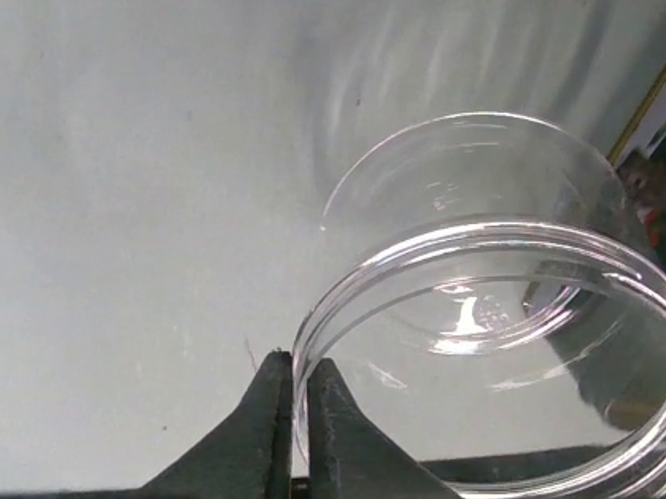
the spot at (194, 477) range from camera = 3.1 inches
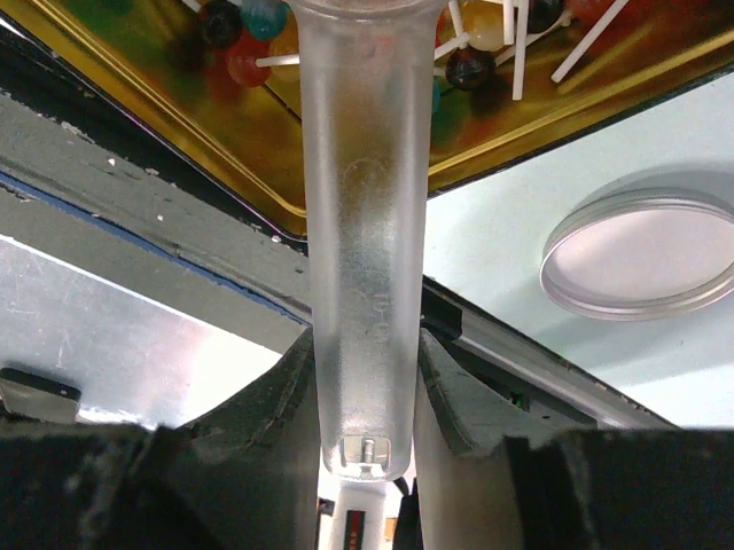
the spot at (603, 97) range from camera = 4.6 inches
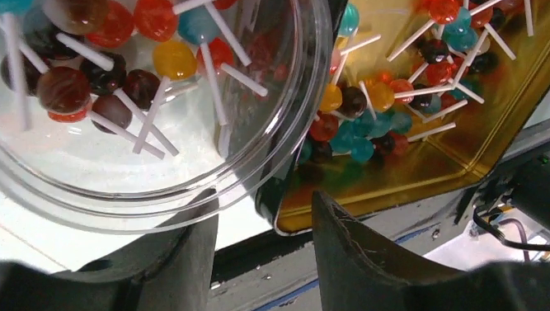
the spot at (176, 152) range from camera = 6.3 inches
